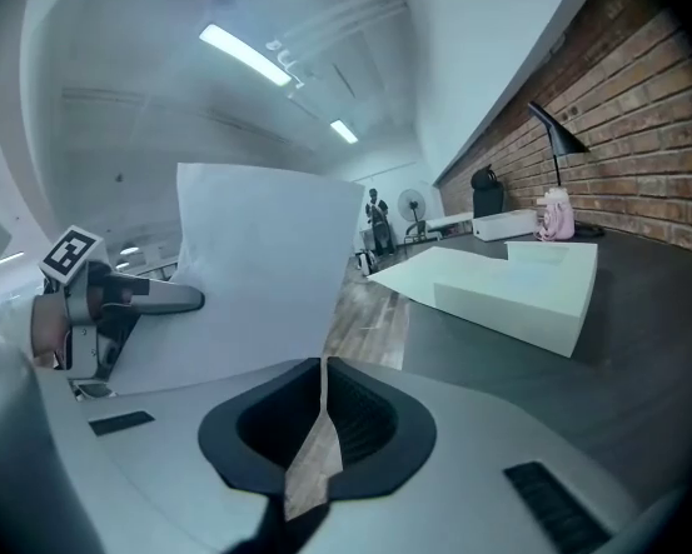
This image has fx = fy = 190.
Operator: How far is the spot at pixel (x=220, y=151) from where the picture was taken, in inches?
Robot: It's about 115.5 inches away.
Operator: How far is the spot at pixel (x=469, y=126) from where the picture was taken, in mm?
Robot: That's 1089 millimeters.
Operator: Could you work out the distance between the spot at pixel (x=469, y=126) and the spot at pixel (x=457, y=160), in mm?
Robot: It comes to 1014 millimeters.
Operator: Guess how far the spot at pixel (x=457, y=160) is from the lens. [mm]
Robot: Roughly 1963 millimeters from the viewpoint.
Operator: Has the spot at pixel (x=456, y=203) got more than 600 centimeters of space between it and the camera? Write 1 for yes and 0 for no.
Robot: 0
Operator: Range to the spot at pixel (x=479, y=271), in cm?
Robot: Roughly 44.6 centimeters.
